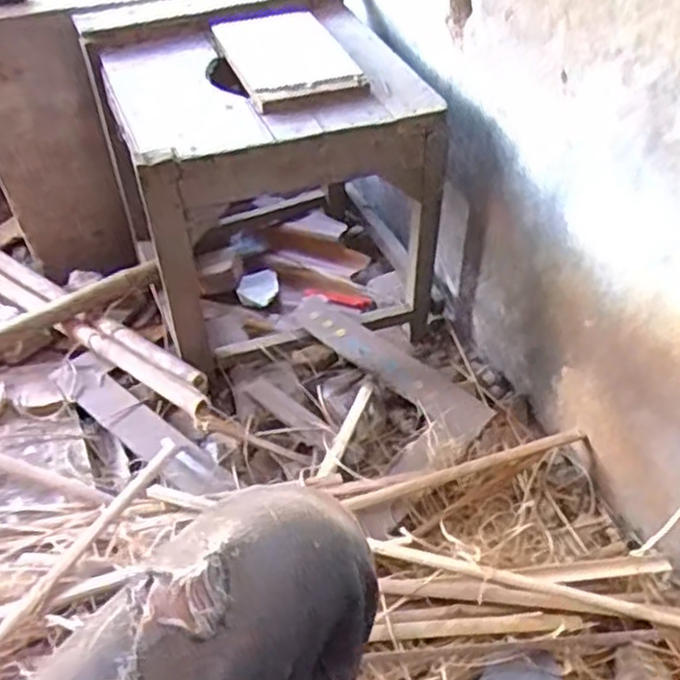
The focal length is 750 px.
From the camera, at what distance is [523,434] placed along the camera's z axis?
1146mm

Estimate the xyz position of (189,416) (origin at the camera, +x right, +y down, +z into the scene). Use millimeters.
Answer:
(-229, 119, 1162)

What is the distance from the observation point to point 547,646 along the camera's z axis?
84.0 cm

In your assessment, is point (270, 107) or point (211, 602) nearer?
point (211, 602)

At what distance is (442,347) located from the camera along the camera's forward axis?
4.342 ft

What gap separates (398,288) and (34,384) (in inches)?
25.29

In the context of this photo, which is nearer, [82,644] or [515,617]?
[82,644]

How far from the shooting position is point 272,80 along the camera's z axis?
1225 millimetres

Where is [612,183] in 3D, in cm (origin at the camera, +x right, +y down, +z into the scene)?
(30.8, -17.7, 84.9)

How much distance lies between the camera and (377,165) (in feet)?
3.565

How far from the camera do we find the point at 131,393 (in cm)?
122.9

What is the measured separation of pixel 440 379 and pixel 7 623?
67.6 centimetres

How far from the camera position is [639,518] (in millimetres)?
1016

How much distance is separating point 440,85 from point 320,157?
0.224m

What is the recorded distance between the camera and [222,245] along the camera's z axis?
5.019 ft

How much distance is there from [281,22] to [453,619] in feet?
3.039

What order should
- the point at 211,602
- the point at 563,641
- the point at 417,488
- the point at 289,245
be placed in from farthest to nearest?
the point at 289,245 > the point at 417,488 > the point at 563,641 > the point at 211,602

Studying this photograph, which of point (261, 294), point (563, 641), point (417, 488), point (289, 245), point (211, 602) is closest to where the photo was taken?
point (211, 602)

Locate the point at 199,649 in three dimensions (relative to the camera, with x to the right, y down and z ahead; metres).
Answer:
(-0.073, 0.162, 0.390)

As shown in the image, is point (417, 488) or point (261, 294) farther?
point (261, 294)

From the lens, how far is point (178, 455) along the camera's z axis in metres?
1.079

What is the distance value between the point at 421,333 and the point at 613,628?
611 mm

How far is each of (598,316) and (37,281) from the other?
995 millimetres
